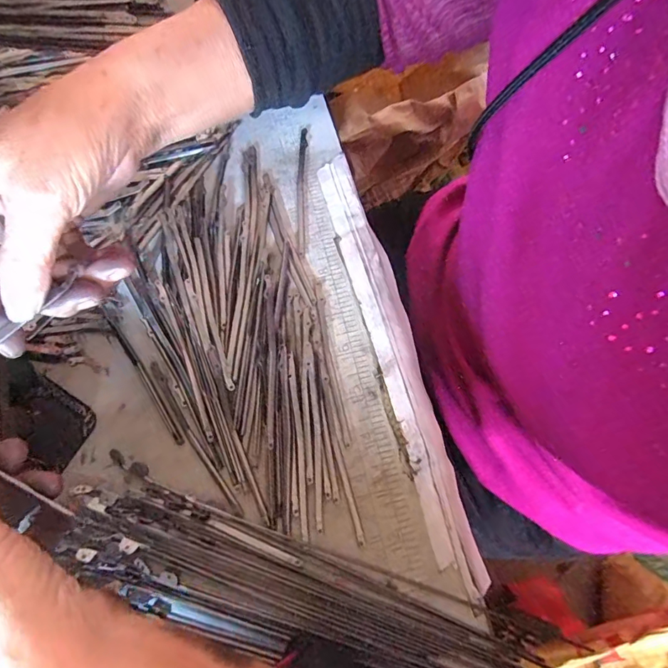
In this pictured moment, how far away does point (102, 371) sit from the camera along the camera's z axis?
25.2 centimetres

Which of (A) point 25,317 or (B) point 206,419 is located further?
(B) point 206,419

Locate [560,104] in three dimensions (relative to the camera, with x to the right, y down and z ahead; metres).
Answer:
(0.105, -0.107, 0.208)

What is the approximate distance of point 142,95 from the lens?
20.8 centimetres

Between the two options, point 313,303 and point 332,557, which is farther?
point 313,303

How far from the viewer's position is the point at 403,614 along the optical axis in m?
0.210

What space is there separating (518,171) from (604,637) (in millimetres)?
394

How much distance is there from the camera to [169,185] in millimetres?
287

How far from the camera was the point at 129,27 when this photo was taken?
332 mm

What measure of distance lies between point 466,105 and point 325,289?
1.148 feet

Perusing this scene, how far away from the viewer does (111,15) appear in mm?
329

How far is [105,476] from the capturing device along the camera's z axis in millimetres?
232

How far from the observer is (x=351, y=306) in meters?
0.262

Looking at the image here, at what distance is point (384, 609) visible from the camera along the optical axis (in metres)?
0.212

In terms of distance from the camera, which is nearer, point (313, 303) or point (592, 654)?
point (313, 303)

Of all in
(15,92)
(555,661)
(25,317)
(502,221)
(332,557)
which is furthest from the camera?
(555,661)

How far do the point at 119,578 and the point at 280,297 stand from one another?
16.6 centimetres

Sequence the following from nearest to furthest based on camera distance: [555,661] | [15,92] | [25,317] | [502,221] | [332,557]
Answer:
1. [25,317]
2. [332,557]
3. [502,221]
4. [15,92]
5. [555,661]

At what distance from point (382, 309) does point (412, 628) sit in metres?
0.160

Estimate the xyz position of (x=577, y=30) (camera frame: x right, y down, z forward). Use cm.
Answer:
(9.6, -12.0, 17.7)

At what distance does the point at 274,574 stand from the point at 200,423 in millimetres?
85

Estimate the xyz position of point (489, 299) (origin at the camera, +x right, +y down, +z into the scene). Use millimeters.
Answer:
(93, -21, 267)

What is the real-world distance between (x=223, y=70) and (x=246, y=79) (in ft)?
0.057
